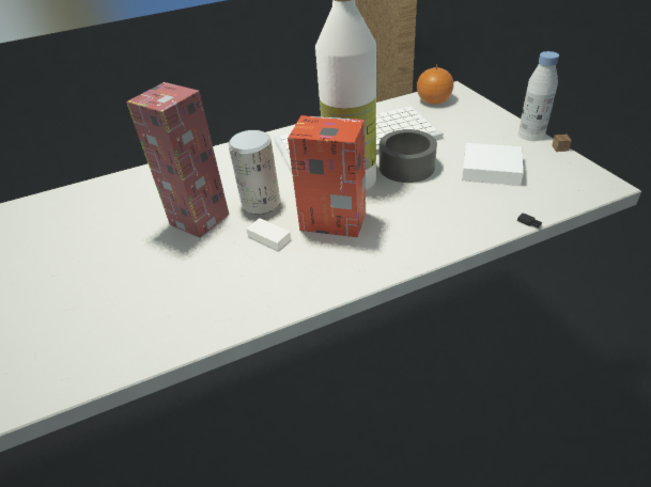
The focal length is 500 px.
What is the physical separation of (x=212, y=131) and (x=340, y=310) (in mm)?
2404

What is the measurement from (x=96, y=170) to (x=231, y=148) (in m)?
2.17

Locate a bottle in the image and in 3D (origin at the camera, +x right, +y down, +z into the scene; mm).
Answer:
[349,71], at (33, -244, 705)

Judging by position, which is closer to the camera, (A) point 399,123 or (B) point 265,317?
(B) point 265,317

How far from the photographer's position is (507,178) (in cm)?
82.5

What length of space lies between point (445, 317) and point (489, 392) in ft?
1.00

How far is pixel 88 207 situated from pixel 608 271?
1750 mm

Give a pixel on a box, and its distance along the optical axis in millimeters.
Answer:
(328, 174), 693 millimeters

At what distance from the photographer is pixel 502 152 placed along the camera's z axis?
860 mm

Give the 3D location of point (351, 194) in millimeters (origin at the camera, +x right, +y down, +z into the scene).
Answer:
(36, -69, 706)

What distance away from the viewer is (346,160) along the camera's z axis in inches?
26.38

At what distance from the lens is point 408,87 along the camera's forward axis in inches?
83.61

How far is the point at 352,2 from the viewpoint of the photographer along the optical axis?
2.220ft

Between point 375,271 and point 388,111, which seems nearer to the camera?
point 375,271

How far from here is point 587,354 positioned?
61.89 inches

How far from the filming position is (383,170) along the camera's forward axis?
2.858 ft

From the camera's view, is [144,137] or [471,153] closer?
[144,137]

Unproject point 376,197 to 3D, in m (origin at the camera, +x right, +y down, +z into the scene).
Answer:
(0.085, -0.077, 0.831)

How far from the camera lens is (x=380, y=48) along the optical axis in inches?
83.99
